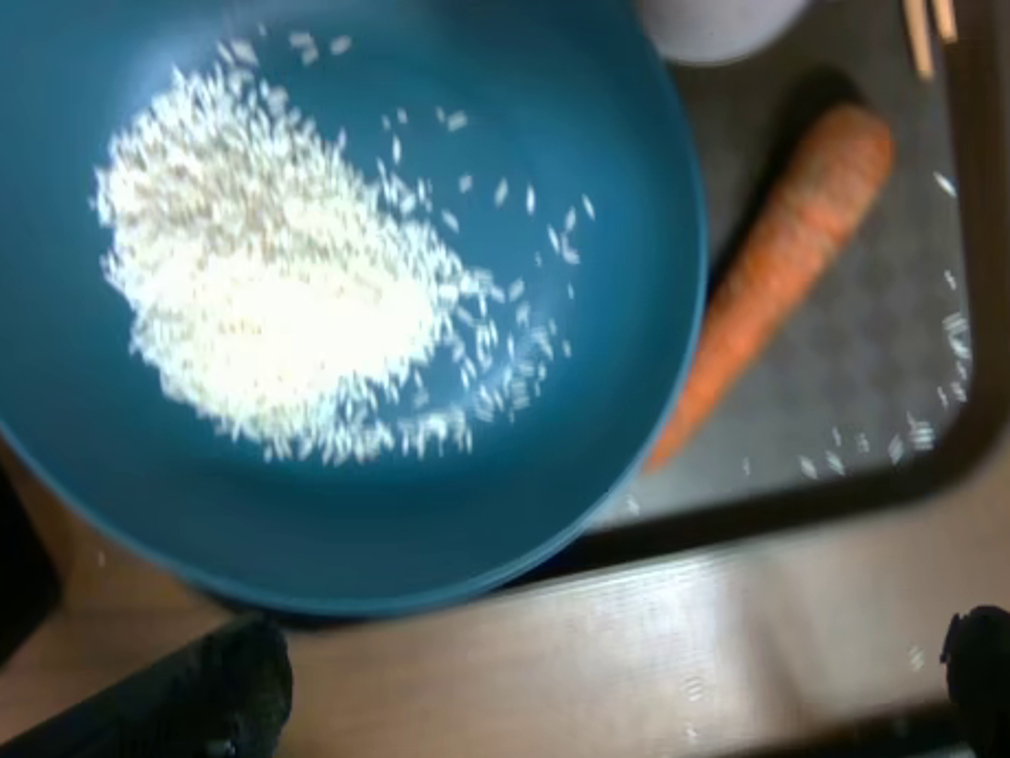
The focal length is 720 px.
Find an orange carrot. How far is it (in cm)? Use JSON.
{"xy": [839, 168], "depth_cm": 19.9}
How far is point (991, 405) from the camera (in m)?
0.240
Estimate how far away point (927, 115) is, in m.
0.222
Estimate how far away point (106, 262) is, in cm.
21.4
